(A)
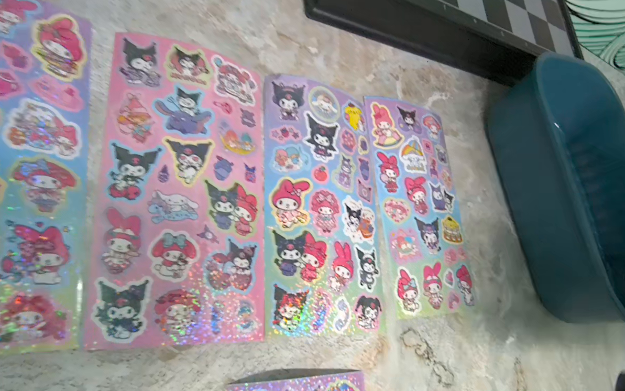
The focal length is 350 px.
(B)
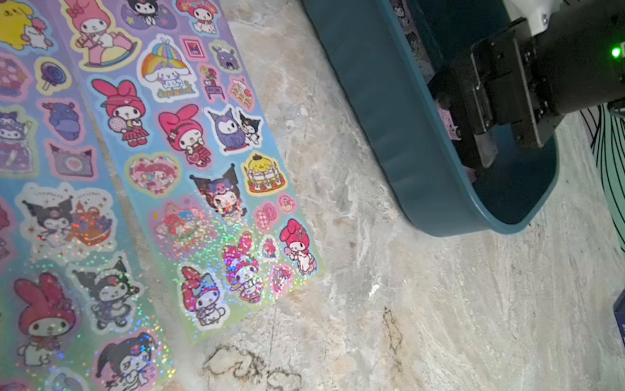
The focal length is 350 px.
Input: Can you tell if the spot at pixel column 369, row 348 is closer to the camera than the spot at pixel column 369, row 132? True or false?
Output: True.
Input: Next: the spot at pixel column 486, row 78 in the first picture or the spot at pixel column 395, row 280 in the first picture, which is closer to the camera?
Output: spot at pixel column 395, row 280 in the first picture
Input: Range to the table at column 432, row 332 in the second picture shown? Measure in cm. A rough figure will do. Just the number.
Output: 25
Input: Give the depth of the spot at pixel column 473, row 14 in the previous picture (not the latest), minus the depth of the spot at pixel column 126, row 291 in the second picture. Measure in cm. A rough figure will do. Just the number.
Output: 19
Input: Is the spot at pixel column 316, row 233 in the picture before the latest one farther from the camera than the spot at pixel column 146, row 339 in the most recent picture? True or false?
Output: True.
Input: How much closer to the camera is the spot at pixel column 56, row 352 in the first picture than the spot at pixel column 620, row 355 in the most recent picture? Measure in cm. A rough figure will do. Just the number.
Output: 28
